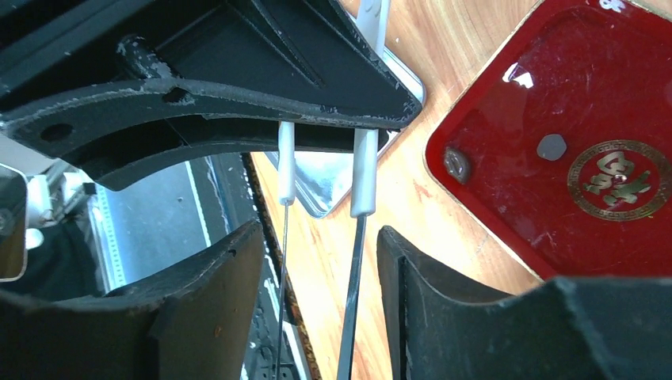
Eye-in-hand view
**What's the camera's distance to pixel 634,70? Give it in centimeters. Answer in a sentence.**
Looking through the camera, pixel 634,70 is about 22.1 centimeters away.

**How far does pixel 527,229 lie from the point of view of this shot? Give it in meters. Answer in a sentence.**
The distance from the camera to pixel 527,229 is 0.264 meters.

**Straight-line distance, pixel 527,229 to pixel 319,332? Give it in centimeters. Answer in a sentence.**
Measured in 3D, the distance from pixel 527,229 to pixel 319,332 is 25.9 centimeters.

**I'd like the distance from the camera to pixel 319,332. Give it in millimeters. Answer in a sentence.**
Pixel 319,332 has a depth from the camera of 402 millimeters.

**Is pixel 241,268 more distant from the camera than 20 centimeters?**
no

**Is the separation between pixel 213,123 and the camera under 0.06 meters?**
no

